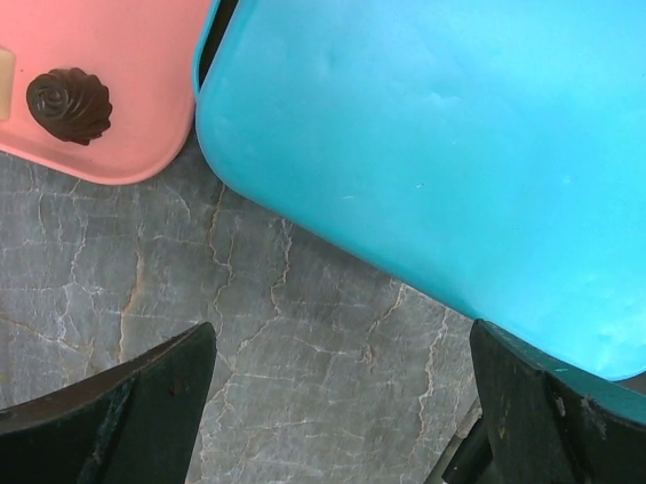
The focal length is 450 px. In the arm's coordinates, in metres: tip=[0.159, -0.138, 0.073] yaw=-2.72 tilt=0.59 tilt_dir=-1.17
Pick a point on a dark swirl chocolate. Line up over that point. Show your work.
Dark swirl chocolate: pixel (68, 99)
Where the gripper would land: (342, 275)
Error right in the picture ≈ -0.101 m
Error up in the picture ≈ 0.077 m
Picture right, in the arm's axes = (cos(yaw), sin(yaw)) = (cos(-2.72), sin(-2.72)) = (-0.912, -0.409)
Picture up, in the arm's axes = (-sin(yaw), cos(yaw)) = (0.409, -0.912)
Move = error right · picture right + error up · picture up = -0.101 · (-0.912, -0.409) + 0.077 · (0.409, -0.912) = (0.124, -0.029) m
Goal = tip + move = (0.159, -0.138) + (0.124, -0.029) = (0.283, -0.167) m
Distance to move = √(0.124² + (-0.029)²) = 0.127 m
Lined up already (within 0.02 m)? 0.127 ≥ 0.02, so no
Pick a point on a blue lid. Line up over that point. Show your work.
Blue lid: pixel (499, 151)
Where the gripper would land: (342, 275)
Error right in the picture ≈ 0.045 m
Error up in the picture ≈ 0.057 m
Picture right, in the arm's axes = (cos(yaw), sin(yaw)) = (cos(-2.72), sin(-2.72)) = (-0.912, -0.409)
Picture up, in the arm's axes = (-sin(yaw), cos(yaw)) = (0.409, -0.912)
Move = error right · picture right + error up · picture up = 0.045 · (-0.912, -0.409) + 0.057 · (0.409, -0.912) = (-0.018, -0.070) m
Goal = tip + move = (0.159, -0.138) + (-0.018, -0.070) = (0.141, -0.208) m
Distance to move = √((-0.018)² + (-0.070)²) = 0.072 m
Lined up already (within 0.02 m)? 0.072 ≥ 0.02, so no
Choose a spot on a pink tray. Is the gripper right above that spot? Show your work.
Pink tray: pixel (133, 42)
Where the gripper would land: (342, 275)
Error right in the picture ≈ -0.081 m
Error up in the picture ≈ 0.100 m
Picture right, in the arm's axes = (cos(yaw), sin(yaw)) = (cos(-2.72), sin(-2.72)) = (-0.912, -0.409)
Picture up, in the arm's axes = (-sin(yaw), cos(yaw)) = (0.409, -0.912)
Move = error right · picture right + error up · picture up = -0.081 · (-0.912, -0.409) + 0.100 · (0.409, -0.912) = (0.115, -0.058) m
Goal = tip + move = (0.159, -0.138) + (0.115, -0.058) = (0.274, -0.196) m
Distance to move = √(0.115² + (-0.058)²) = 0.129 m
Lined up (within 0.02 m)? 0.129 ≥ 0.02, so no
